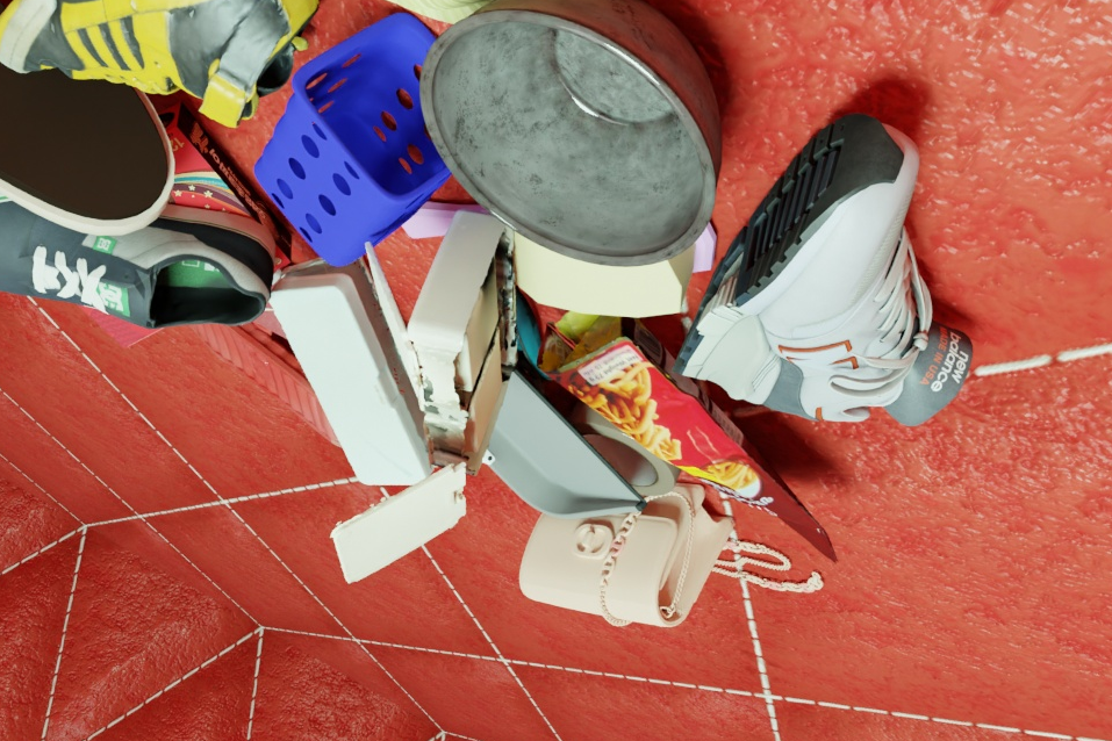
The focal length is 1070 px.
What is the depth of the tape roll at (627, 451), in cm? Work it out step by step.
Opposite edges: (569, 417), (673, 489)
Actual size ~ 9.5 cm
Apparent size = sqrt((673 - 569)**2 + (489 - 417)**2) = 126 px
Distance = focal length * actual size / apparent size = 1070 * 9.5 / 126 = 80.7 cm
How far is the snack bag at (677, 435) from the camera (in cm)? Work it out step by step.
Opposite edges: (542, 338), (835, 554)
Actual size ~ 23.5 cm
Apparent size = sqrt((835 - 542)**2 + (554 - 338)**2) = 364 px
Distance = focal length * actual size / apparent size = 1070 * 23.5 / 364 = 69.1 cm
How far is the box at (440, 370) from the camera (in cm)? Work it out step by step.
Opposite edges: (490, 214), (356, 582)
Actual size ~ 21.4 cm
Apparent size = sqrt((490 - 356)**2 + (582 - 214)**2) = 392 px
Distance = focal length * actual size / apparent size = 1070 * 21.4 / 392 = 58.4 cm
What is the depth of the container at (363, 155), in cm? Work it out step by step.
Opposite edges: (256, 179), (435, 38)
Actual size ~ 12.5 cm
Apparent size = sqrt((435 - 256)**2 + (179 - 38)**2) = 228 px
Distance = focal length * actual size / apparent size = 1070 * 12.5 / 228 = 58.7 cm
